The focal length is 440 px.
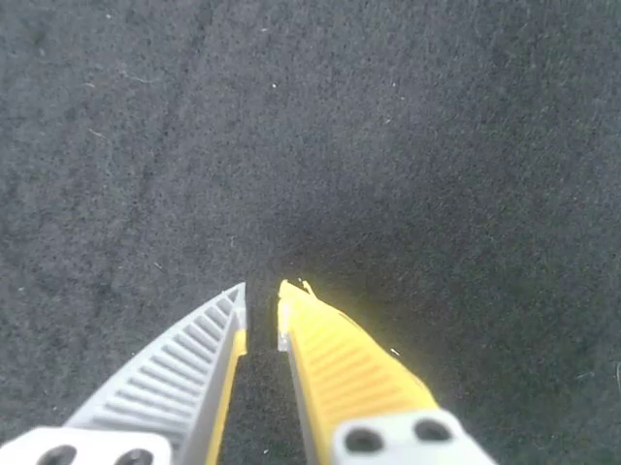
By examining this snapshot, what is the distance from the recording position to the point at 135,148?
0.135 metres

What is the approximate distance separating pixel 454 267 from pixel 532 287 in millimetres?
31

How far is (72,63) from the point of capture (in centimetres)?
12.8

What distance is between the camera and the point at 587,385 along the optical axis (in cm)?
16.9

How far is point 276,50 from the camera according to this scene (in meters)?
0.133

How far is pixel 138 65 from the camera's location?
130 millimetres

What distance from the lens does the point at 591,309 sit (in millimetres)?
163

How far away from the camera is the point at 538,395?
0.550 ft

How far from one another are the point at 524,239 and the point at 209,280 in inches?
4.29

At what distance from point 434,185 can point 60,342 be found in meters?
0.133

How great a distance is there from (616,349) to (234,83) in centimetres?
17.0

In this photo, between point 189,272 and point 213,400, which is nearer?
point 213,400

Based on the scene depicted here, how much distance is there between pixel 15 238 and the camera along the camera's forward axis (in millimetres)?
136

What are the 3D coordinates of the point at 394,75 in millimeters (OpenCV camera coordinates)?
(29, -47, 138)

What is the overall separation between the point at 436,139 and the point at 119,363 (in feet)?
0.420

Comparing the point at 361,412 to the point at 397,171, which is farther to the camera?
the point at 397,171

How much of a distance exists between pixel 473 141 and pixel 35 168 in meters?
0.137

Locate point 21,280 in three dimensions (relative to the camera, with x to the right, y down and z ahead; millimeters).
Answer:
(-87, 17, 139)

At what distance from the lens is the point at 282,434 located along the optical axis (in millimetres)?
160

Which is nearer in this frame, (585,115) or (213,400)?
(213,400)

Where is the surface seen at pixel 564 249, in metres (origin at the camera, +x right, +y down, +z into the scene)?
(0.093, 0.008, 0.156)
